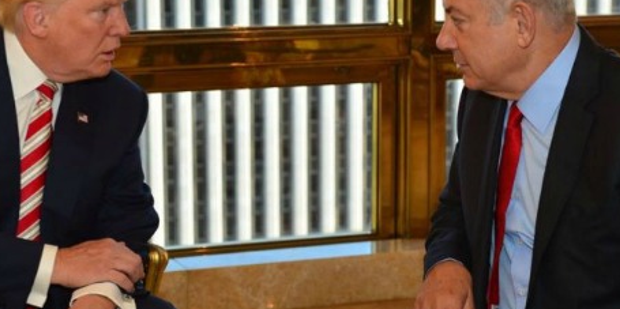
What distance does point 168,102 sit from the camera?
492cm

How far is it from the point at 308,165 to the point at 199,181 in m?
0.41

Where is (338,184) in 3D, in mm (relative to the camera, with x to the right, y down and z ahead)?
(104, 109, 5196)

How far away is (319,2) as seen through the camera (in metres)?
5.02

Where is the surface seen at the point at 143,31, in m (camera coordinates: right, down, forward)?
(-0.56, -0.41, 4.80)

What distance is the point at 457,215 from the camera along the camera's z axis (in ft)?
9.81

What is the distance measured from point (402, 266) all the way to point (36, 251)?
95.9 inches

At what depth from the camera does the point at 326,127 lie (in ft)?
16.8

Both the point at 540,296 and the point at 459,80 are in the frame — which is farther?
the point at 459,80

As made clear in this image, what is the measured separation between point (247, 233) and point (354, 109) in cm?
59

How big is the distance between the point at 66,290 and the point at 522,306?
3.00 ft

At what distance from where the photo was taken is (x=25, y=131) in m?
2.88

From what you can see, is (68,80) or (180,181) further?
(180,181)

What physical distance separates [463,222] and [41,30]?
0.95m

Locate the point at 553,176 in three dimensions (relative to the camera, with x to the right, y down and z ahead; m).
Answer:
(0.45, 0.04, 2.62)

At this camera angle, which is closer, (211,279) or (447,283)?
(447,283)

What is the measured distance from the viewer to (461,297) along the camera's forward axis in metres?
2.78

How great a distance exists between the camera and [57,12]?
9.23 ft

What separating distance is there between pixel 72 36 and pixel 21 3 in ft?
0.42

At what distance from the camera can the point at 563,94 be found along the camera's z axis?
2683 millimetres

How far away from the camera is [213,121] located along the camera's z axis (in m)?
4.99
